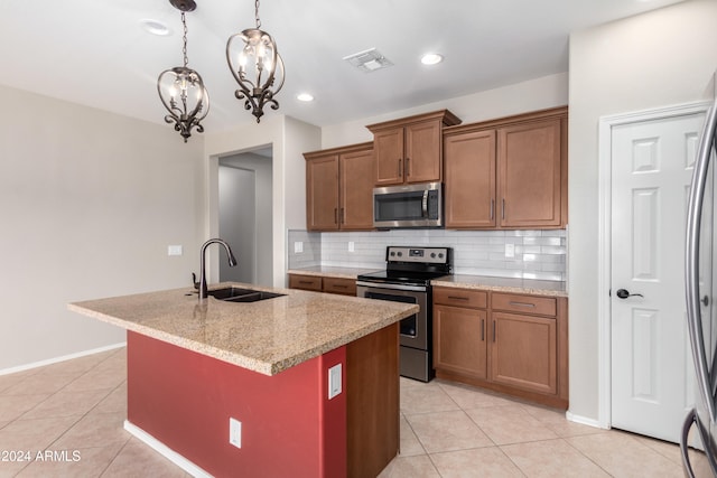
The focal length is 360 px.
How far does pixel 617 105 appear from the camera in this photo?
226 centimetres

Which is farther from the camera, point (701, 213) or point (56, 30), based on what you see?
point (56, 30)

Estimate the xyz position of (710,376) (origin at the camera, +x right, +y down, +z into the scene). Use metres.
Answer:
(0.92, 0.36, 0.94)

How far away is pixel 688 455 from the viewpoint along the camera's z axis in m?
1.12

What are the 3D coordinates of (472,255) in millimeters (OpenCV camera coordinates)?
(1099, 162, 3480)

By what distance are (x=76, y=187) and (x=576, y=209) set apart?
4.53m

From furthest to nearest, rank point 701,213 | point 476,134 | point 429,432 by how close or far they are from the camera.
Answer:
point 476,134, point 429,432, point 701,213

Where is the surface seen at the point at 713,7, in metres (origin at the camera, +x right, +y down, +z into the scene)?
(1.98, -1.30, 2.01)

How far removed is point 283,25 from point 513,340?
2732 mm

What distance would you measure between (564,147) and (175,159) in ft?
13.9

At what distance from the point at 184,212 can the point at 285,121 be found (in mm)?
1785

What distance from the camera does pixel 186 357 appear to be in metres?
1.93

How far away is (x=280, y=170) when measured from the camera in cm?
408

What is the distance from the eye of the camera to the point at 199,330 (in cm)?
148

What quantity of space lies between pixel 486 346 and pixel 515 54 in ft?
7.36

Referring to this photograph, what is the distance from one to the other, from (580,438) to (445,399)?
35.6 inches

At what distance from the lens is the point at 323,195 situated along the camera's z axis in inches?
166

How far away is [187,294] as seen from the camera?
234 cm

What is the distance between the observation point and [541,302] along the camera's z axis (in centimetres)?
260

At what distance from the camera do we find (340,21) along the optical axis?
227cm

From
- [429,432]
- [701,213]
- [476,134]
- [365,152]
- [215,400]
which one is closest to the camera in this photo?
[701,213]

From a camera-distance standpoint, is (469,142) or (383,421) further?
(469,142)

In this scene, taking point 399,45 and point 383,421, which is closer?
point 383,421
